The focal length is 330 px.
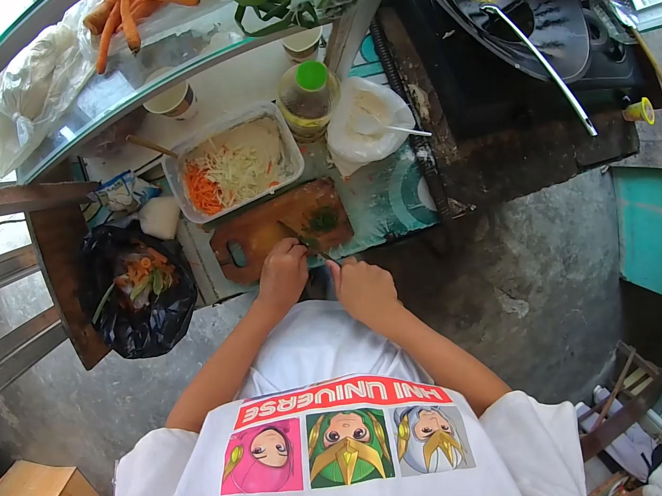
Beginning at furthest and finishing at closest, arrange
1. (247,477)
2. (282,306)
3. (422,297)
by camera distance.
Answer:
(422,297), (282,306), (247,477)

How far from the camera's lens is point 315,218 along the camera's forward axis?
21.35 inches

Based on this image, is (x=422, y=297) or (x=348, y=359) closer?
(x=348, y=359)

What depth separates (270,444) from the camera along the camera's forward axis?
0.226m

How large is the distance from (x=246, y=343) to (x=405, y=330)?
8.42 inches

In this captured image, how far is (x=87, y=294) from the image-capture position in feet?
1.439

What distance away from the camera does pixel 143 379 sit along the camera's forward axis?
4.404ft

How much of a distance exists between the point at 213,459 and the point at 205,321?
1.195 m

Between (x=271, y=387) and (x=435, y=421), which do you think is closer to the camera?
(x=435, y=421)

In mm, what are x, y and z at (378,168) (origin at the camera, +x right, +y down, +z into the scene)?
(83, -137, 550)

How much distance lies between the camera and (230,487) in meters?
0.188

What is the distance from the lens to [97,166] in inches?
18.09

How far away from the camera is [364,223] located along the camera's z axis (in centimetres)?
56.2

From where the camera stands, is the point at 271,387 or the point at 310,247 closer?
the point at 271,387

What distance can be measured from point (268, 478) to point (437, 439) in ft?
0.452

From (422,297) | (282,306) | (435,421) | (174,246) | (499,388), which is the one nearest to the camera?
(435,421)

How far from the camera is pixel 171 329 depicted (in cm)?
47.2

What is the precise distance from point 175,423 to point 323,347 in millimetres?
219

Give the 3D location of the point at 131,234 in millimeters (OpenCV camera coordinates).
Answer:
(-341, -28, 484)

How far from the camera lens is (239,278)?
543 millimetres

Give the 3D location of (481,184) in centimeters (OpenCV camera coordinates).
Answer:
(28.2, -12.1, 55.7)

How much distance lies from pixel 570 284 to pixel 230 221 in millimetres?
1807

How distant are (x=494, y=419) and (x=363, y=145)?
396 mm
